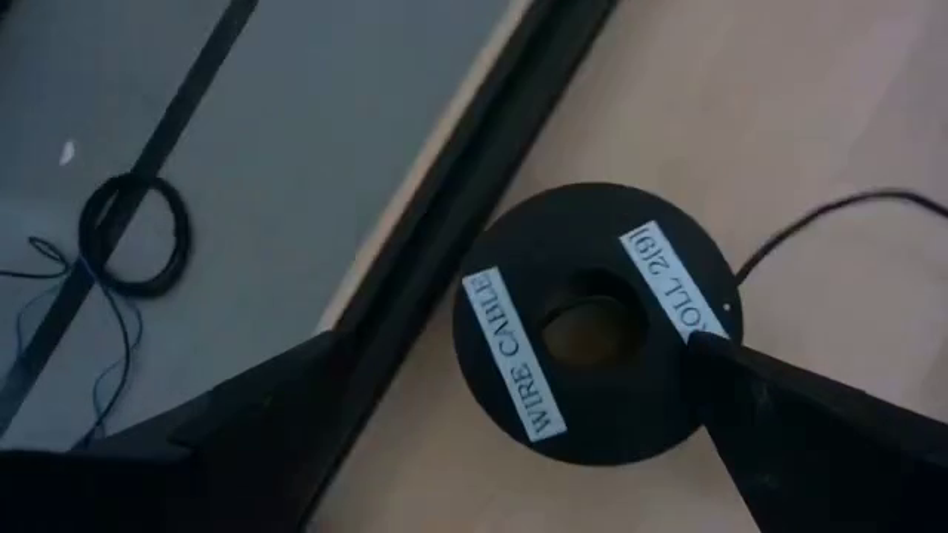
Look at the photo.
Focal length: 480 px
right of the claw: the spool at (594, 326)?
Yes

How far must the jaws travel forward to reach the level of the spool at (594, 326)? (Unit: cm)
1.5 cm

